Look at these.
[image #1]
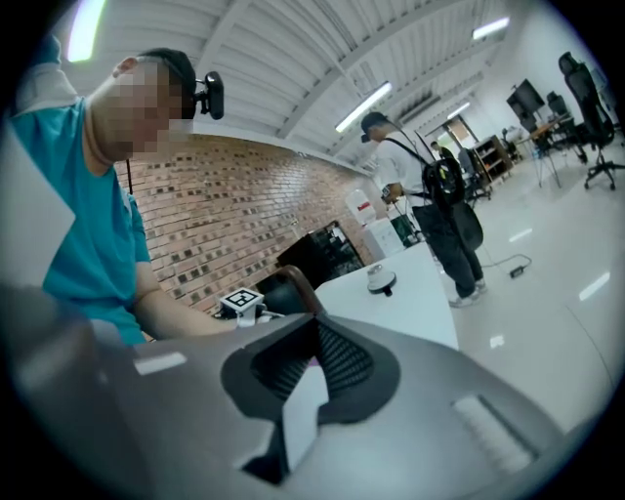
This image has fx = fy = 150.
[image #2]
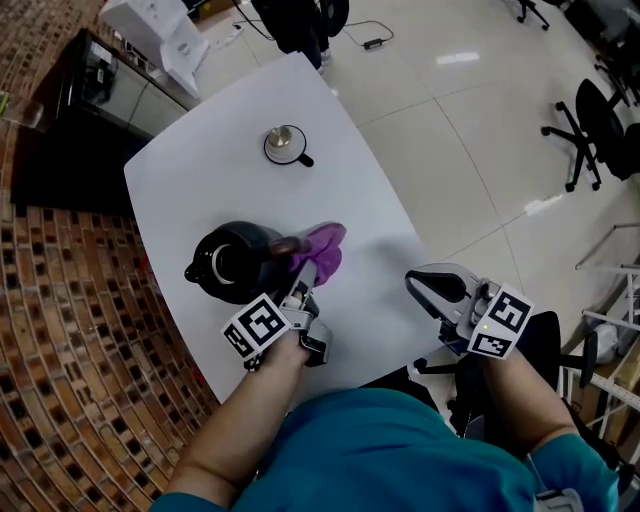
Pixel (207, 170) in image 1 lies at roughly 1.0 meters from the camera.
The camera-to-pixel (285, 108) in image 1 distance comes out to 1.8 meters.
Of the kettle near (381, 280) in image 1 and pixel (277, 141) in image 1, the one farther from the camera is pixel (277, 141) in image 1.
